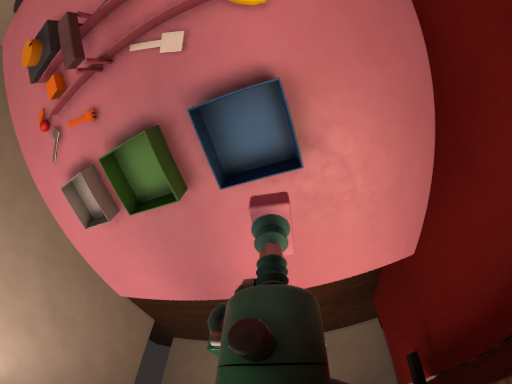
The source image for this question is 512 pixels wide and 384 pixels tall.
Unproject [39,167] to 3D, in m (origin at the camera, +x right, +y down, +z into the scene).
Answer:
(-0.725, -0.082, 0.358)

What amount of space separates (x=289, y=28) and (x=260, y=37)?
0.05 m

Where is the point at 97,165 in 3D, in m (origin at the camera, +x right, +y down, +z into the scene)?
(-0.374, -0.063, 0.353)

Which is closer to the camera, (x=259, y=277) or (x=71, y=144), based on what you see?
(x=259, y=277)

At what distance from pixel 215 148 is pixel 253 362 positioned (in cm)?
32.1

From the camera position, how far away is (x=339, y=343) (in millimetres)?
2215

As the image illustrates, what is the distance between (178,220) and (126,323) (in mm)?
3072

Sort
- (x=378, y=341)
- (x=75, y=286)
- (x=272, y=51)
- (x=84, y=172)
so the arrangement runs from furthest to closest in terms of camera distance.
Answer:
(x=378, y=341) → (x=75, y=286) → (x=84, y=172) → (x=272, y=51)

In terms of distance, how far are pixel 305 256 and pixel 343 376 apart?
3020mm

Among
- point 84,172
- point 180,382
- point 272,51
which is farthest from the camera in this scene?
point 180,382

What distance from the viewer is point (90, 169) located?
33.7cm

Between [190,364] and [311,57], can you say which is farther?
[190,364]

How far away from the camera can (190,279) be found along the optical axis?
526 mm

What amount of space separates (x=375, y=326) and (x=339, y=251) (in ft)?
10.39

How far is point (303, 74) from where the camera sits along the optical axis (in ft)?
0.86

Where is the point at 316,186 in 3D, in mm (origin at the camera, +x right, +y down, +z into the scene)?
(115, -10, 359)

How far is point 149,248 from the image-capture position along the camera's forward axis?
471mm

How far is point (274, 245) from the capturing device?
102 mm

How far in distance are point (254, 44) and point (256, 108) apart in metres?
0.11

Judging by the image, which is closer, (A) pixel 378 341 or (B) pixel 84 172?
(B) pixel 84 172

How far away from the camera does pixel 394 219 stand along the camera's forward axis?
39.2 cm

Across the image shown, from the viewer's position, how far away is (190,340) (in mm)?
2918

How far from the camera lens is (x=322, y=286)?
1773 millimetres
